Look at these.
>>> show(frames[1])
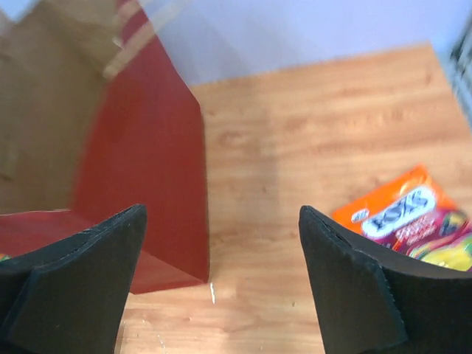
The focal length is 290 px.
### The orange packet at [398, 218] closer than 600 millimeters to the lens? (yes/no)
yes

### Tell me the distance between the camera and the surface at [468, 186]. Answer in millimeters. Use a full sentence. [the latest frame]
The photo places the surface at [468, 186] at a depth of 372 millimeters.

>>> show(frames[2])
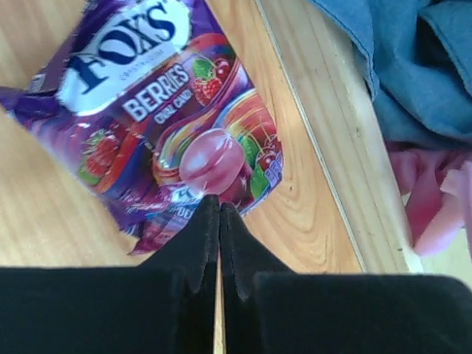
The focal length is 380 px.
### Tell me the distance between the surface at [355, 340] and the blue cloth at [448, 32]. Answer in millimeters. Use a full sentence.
The Euclidean distance from the surface at [355, 340] to the blue cloth at [448, 32] measures 256 millimeters.

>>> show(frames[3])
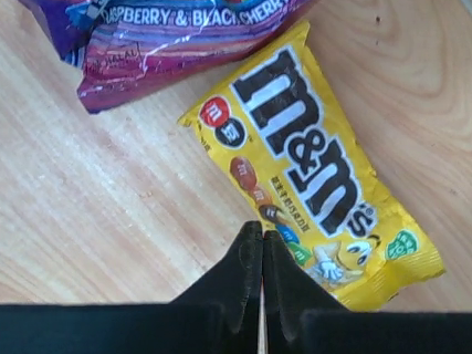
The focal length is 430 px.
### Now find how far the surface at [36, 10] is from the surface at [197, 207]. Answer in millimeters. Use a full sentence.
As the crow flies, the surface at [197, 207] to the surface at [36, 10] is 96 millimeters.

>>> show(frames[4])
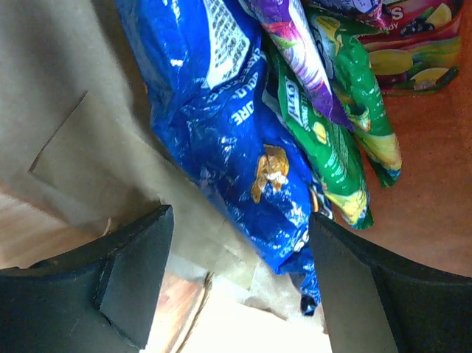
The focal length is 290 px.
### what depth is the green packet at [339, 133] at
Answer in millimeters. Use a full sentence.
The distance from the camera to the green packet at [339, 133] comes out to 207 millimeters.

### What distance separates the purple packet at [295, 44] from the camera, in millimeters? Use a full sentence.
The purple packet at [295, 44] has a depth from the camera of 136 millimeters.

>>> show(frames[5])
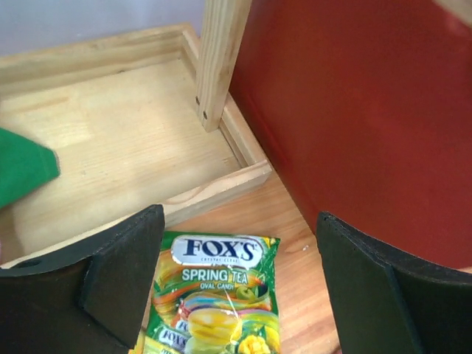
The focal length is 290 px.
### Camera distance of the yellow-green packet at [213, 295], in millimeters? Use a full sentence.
Seen from the camera, the yellow-green packet at [213, 295] lies at a depth of 277 millimeters.

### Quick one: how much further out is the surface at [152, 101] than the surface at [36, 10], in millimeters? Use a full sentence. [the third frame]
Behind the surface at [36, 10], at a greater camera distance, sits the surface at [152, 101], by 32 millimeters.

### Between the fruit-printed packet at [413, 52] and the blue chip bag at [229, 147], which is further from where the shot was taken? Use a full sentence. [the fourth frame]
Of the blue chip bag at [229, 147] and the fruit-printed packet at [413, 52], the one farther from the camera is the fruit-printed packet.

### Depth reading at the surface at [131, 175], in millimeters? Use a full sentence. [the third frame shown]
In camera coordinates, the surface at [131, 175] has a depth of 189 millimeters.

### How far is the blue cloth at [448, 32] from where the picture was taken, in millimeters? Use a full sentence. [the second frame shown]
The distance from the camera to the blue cloth at [448, 32] comes out to 233 millimeters.

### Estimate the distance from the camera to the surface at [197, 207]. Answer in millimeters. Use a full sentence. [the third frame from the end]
The range from the camera to the surface at [197, 207] is 193 millimeters.

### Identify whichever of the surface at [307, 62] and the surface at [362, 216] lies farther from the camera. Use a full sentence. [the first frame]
Looking at the surface at [307, 62] and the surface at [362, 216], the one further back is the surface at [307, 62].

